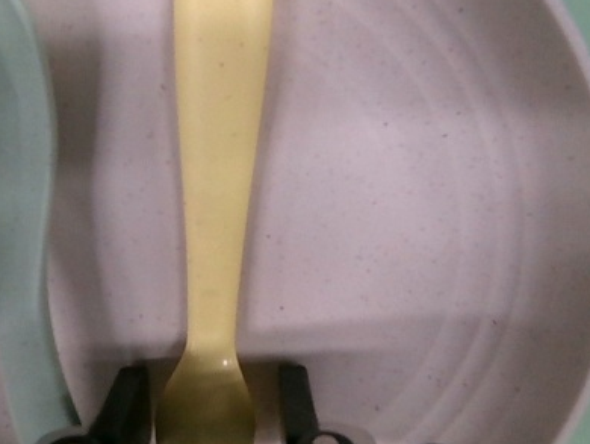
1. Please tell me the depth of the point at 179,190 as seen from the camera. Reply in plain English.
Its depth is about 5.6 inches.
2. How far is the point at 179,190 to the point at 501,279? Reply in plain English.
roughly 3.3 inches
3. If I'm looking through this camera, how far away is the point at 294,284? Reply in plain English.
6.0 inches, roughly.
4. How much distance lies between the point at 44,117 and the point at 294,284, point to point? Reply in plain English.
It comes to 2.9 inches.
